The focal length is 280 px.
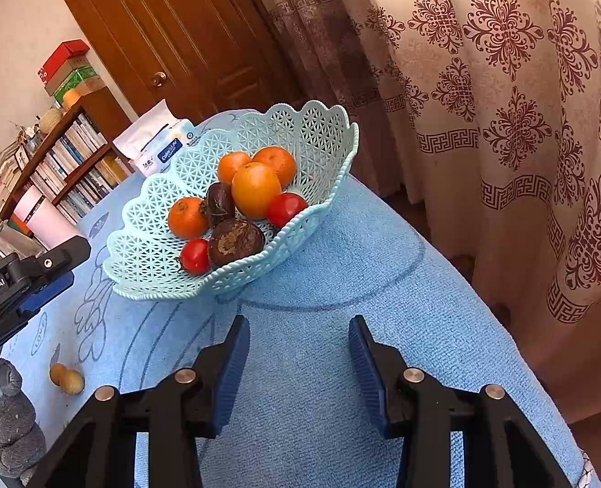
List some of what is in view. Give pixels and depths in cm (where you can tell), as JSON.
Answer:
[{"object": "small yellow fruit", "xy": [67, 378]}, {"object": "grey figurine", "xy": [13, 428]}, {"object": "pale green lattice basket", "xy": [145, 246], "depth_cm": 21.3}]

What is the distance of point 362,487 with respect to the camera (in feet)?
0.24

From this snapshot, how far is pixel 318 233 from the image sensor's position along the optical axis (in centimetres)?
18.6

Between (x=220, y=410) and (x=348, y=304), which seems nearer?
(x=220, y=410)

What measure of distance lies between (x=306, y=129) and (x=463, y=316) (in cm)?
19.6

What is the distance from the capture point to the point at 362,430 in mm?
91

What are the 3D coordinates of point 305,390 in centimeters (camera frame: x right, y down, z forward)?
(0.3, 6.6, 11.4)

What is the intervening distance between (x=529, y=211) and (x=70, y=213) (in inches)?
74.16

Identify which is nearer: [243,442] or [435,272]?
[243,442]

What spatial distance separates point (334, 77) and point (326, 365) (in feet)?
2.86

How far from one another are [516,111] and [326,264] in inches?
14.97

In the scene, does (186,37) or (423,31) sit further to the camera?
(186,37)

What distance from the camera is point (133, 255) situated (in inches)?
7.74

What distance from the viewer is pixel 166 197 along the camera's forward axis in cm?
25.2

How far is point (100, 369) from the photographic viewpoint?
0.18 metres

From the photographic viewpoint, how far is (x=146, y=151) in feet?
1.33

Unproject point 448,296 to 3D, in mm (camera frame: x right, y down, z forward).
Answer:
(72, 25, 120)

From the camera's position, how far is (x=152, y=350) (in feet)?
0.57
